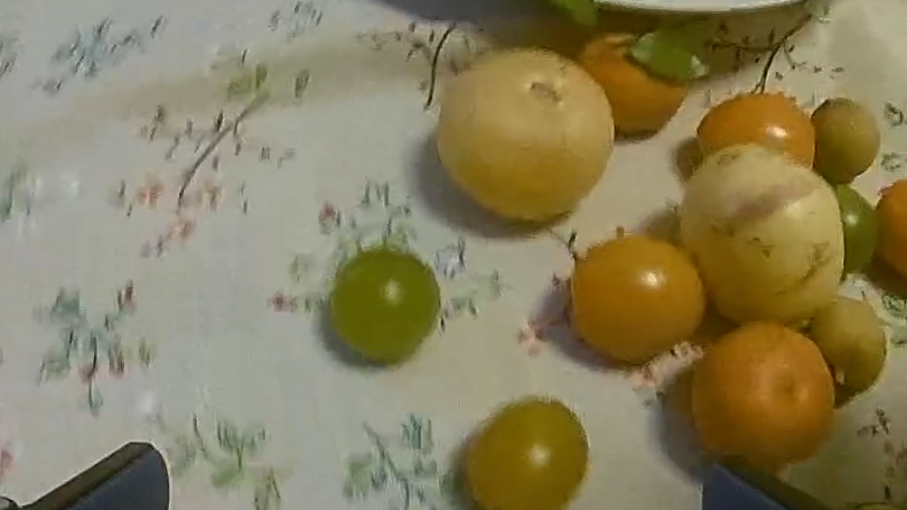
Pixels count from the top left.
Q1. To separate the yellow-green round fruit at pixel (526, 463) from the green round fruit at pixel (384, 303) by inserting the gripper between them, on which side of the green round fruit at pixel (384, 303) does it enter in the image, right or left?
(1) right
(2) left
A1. (1)

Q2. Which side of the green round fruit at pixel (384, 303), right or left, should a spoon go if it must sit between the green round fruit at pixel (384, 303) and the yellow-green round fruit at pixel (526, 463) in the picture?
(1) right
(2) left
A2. (1)

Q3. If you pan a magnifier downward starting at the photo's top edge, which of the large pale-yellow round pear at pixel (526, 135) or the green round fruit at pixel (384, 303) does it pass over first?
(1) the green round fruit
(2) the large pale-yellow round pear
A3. (2)

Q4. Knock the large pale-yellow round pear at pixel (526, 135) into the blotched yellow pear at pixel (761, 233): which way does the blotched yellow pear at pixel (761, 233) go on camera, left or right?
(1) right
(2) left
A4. (1)

